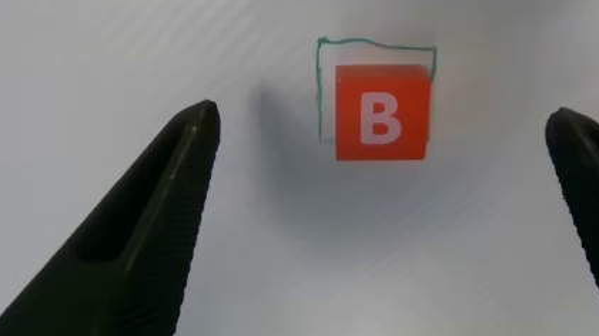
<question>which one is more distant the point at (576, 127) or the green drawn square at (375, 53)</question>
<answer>the green drawn square at (375, 53)</answer>
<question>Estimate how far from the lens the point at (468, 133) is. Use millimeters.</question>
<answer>161 mm</answer>
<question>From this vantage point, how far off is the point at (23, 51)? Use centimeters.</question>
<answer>15.8 cm</answer>
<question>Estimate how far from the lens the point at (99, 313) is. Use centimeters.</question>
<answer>7.2 cm</answer>
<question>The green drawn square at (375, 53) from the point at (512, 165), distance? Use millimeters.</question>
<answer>68 mm</answer>
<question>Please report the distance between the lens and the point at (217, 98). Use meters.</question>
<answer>0.161 m</answer>
